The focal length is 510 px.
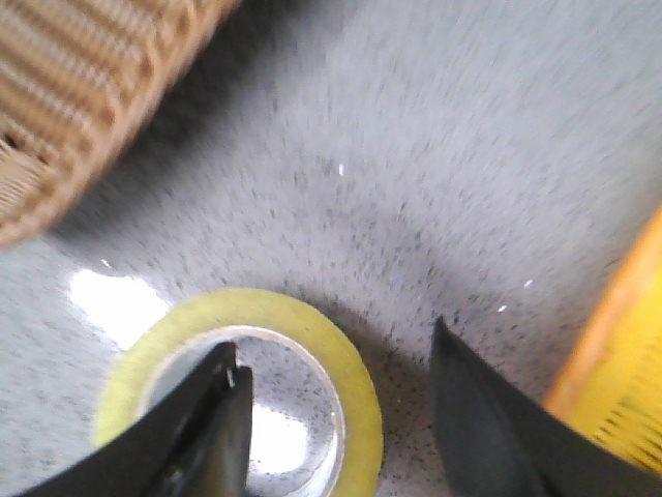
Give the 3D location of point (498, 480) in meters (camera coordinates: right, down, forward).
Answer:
(0.026, 0.037, 0.078)

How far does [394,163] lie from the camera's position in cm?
25.9

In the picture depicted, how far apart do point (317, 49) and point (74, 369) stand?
7.78 inches

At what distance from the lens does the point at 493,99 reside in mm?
264

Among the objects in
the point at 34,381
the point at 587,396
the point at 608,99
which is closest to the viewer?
the point at 587,396

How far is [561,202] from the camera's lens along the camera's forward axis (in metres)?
0.256

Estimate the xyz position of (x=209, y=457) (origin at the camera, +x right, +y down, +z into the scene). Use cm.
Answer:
(-1.9, 3.6, 8.3)

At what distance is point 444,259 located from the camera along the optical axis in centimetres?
25.1

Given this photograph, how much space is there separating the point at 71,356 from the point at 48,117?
4.51 inches

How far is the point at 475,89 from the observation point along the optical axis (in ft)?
0.868

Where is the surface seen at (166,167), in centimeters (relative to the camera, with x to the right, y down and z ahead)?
(-8.1, -3.5, 25.7)

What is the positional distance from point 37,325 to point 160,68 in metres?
0.140

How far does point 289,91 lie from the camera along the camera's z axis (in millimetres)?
263

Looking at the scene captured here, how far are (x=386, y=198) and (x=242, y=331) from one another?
0.101 meters

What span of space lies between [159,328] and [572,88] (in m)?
0.232

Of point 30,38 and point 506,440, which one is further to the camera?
point 30,38

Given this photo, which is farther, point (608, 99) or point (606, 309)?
point (608, 99)

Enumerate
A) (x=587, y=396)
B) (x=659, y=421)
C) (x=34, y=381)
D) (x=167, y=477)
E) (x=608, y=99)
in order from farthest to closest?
(x=608, y=99)
(x=34, y=381)
(x=659, y=421)
(x=587, y=396)
(x=167, y=477)

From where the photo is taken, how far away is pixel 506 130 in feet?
0.858

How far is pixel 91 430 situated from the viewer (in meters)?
0.238

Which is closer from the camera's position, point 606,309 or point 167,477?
point 167,477

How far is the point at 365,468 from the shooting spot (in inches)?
7.60

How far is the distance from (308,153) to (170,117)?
0.239 ft
